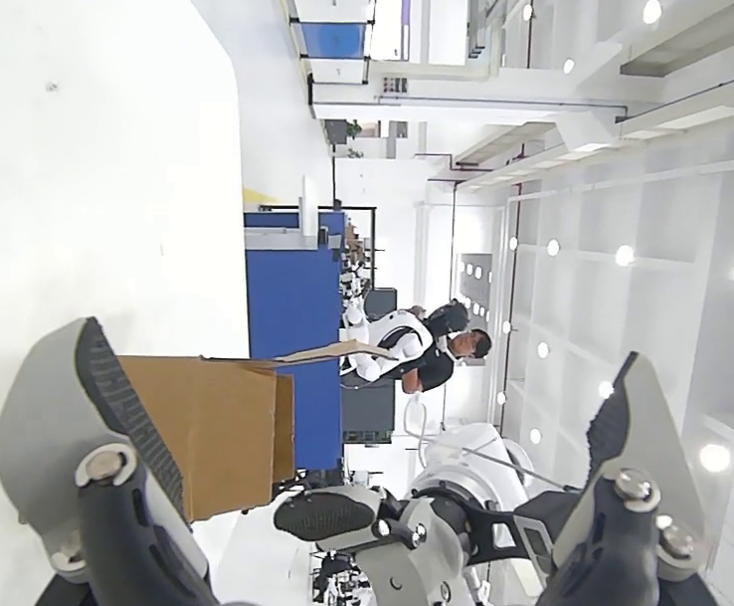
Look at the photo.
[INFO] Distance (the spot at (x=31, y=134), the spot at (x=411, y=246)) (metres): 7.14
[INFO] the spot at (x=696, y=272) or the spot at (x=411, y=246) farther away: spot at (x=411, y=246)
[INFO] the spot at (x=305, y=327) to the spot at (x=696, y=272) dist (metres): 5.36
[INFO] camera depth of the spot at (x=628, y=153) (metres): 6.06
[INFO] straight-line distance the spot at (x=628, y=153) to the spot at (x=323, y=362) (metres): 6.25
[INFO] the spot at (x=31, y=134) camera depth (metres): 0.23
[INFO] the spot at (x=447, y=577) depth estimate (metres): 0.28
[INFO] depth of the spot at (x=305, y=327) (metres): 1.24
